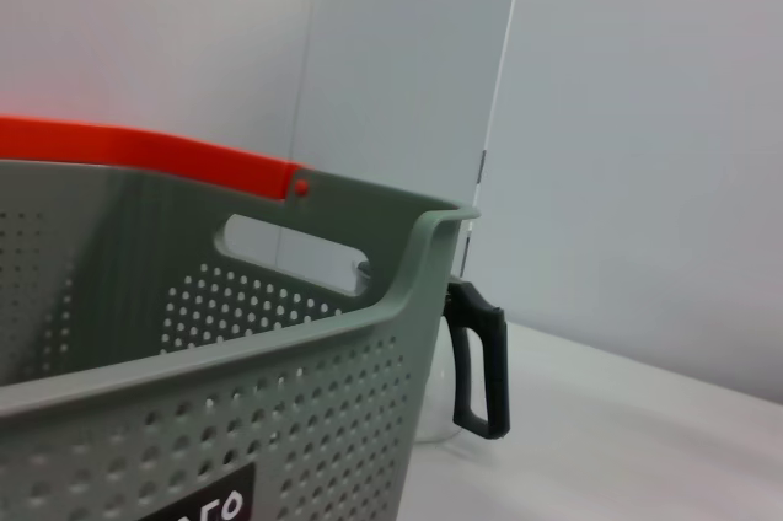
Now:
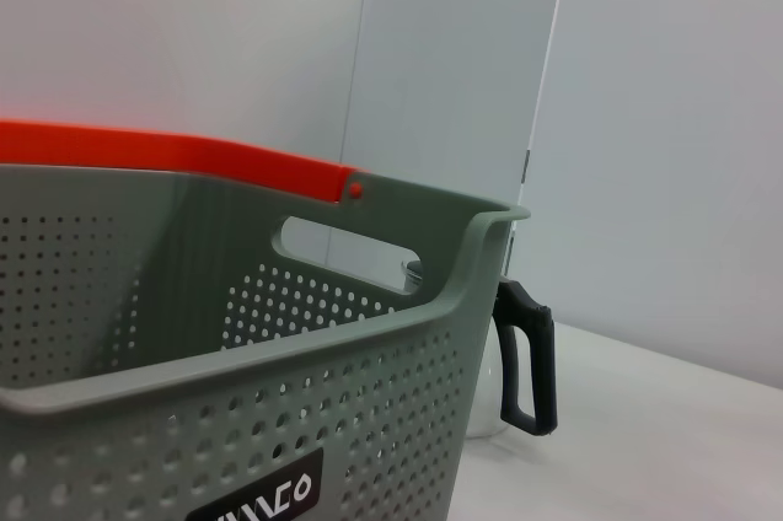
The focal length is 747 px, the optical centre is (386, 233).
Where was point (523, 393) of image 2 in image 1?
[475, 396]
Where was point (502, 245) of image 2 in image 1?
[451, 245]
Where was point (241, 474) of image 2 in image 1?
[161, 494]
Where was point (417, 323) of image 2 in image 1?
[358, 328]
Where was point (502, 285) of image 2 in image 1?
[453, 286]
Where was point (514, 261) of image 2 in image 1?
[471, 261]
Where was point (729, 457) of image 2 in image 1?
[680, 459]
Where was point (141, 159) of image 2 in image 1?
[74, 152]
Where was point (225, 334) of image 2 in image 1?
[165, 337]
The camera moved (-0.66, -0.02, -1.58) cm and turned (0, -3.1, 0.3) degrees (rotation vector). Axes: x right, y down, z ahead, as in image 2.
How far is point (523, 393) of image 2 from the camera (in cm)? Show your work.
Match in image 1: (475, 396)
Lens distortion: small
Without the rotation = (475, 396) rotated by (0, 3.1, -0.3) degrees = (517, 397)
Shift in x = 517 - 523 = -6 px, too small to triangulate
Estimated depth: about 64.4 cm
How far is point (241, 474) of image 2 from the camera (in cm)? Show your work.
Match in image 1: (161, 494)
Lens distortion: small
Without the rotation = (161, 494) rotated by (0, 3.1, -0.3) degrees = (206, 491)
Shift in x = 206 - 241 = -35 px
Pixels from centre = 206 - 386 = -180 px
Depth = (focal length * move right - pixels from centre * move ahead) / shift = (747 * (-0.66) - (-180) * (-1.58)) / (-35) = (-493.02 - 284.4) / (-35) = -777.42 / (-35) = 22.2 cm
